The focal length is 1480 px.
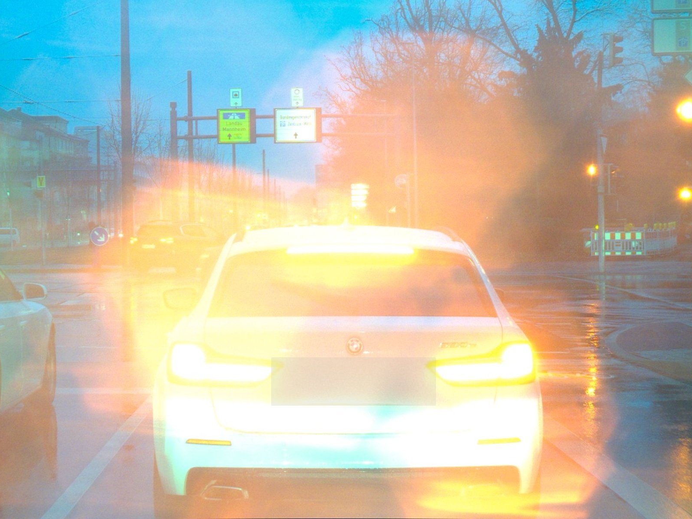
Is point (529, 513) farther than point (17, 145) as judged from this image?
No

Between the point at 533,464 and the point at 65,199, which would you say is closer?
the point at 533,464

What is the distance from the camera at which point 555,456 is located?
6237 mm

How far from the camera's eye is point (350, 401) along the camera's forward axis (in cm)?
620

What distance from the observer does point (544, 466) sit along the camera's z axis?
623cm

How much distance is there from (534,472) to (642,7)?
1461 cm

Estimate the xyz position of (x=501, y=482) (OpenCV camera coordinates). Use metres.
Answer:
(0.65, 0.92, 6.20)

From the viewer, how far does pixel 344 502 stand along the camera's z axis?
6.17 m

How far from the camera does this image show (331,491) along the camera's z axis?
6161 mm

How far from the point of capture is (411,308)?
6.28m

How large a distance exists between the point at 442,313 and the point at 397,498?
0.79m

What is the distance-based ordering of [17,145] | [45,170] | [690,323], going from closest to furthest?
[690,323] → [17,145] → [45,170]

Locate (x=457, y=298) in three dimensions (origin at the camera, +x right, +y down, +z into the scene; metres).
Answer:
(0.47, 0.16, 6.28)

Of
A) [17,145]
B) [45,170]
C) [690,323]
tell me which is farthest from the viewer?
[45,170]

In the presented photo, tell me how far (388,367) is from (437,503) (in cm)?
59

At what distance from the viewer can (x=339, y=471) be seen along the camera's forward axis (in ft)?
20.2

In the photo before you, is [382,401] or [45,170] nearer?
[382,401]

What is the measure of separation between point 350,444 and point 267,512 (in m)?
0.45

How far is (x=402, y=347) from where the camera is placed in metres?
6.20

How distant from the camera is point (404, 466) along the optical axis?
616 cm

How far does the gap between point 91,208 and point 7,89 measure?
6.58 meters

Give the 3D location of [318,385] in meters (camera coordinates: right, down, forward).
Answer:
(-0.12, 0.52, 6.20)

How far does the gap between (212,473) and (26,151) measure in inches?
1857
